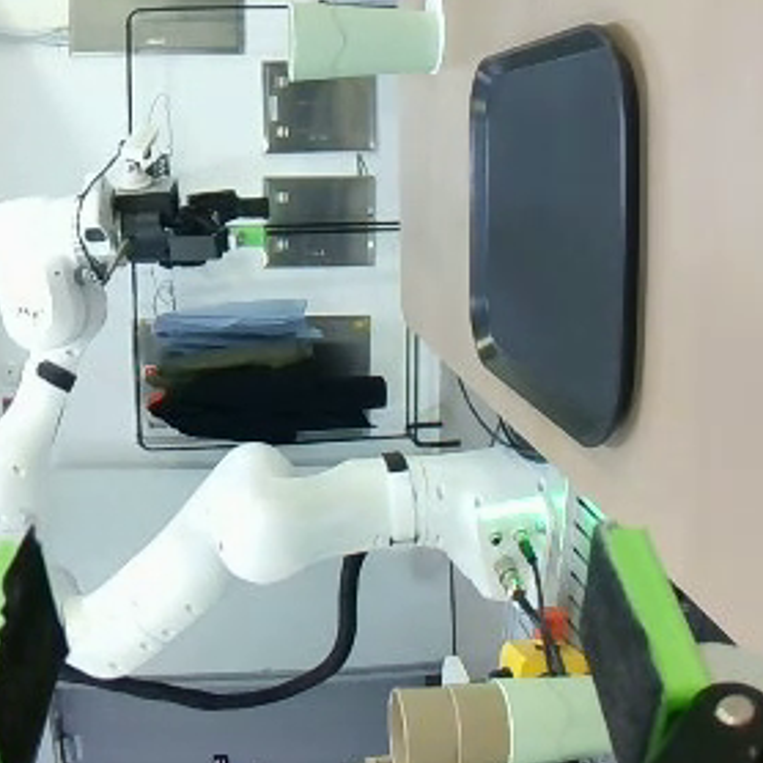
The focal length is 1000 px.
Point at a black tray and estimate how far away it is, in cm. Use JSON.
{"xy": [553, 100], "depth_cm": 67.1}
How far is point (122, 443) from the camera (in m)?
4.444
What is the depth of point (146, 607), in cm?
104.1
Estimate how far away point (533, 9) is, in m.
0.723
